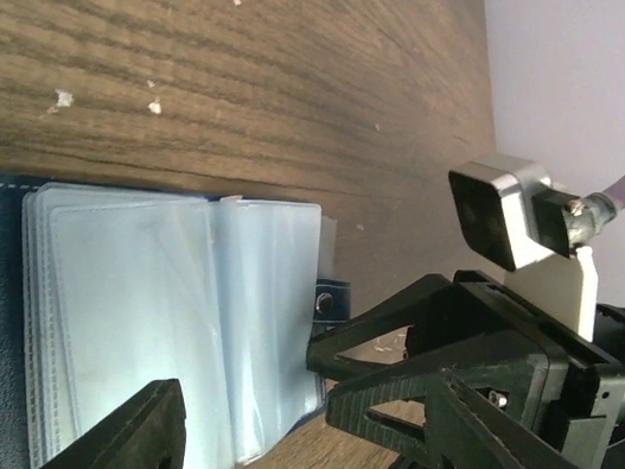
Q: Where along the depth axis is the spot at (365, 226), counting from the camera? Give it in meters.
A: 0.295 meters
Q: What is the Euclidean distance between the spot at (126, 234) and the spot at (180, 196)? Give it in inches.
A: 1.2 inches
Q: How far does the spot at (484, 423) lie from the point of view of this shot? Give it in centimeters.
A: 6.9 centimeters
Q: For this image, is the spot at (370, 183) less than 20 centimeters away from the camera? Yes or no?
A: no
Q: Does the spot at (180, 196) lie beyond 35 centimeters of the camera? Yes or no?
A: no
